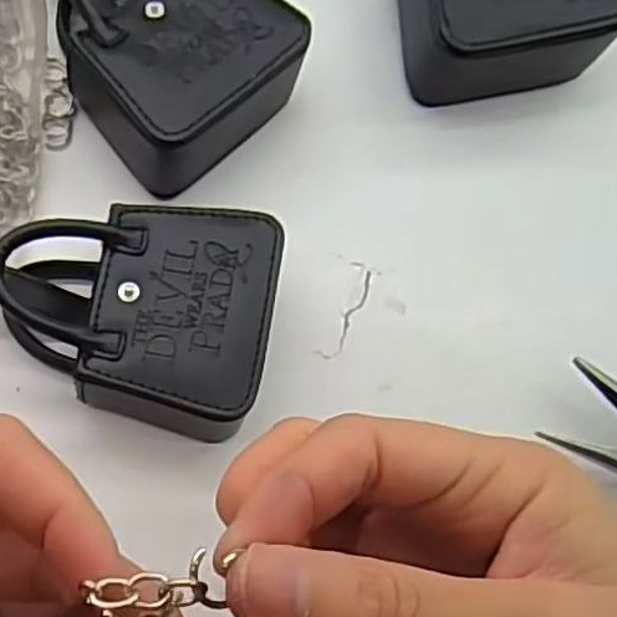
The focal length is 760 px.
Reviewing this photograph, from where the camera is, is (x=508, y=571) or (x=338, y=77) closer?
(x=508, y=571)

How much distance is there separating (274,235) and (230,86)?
0.059 meters

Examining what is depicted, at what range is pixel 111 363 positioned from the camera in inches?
10.01

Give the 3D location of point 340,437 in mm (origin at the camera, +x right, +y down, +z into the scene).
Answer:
(6, 26, 154)

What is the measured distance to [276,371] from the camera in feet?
0.983

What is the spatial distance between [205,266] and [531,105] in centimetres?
17.2

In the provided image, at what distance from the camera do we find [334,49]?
35.8cm

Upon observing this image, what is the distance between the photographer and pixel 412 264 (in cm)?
33.2

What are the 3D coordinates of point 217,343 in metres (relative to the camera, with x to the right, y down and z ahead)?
(-0.031, 0.012, 0.263)

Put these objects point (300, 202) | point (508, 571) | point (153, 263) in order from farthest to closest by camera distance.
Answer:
point (300, 202), point (153, 263), point (508, 571)

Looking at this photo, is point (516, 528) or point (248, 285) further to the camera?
point (248, 285)

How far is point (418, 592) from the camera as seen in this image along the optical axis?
131 mm

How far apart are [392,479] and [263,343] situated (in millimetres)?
118

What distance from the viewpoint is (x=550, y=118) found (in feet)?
1.240

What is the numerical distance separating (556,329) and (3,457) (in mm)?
252

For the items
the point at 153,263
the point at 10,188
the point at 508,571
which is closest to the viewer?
the point at 508,571

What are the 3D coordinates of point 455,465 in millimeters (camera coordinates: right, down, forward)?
(29, 32, 161)

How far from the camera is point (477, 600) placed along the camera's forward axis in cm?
13.1

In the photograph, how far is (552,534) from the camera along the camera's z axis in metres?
0.154

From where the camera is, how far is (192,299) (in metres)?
0.267

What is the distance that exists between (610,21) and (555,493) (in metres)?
0.237

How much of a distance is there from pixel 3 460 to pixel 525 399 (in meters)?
0.233

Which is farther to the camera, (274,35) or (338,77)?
(338,77)
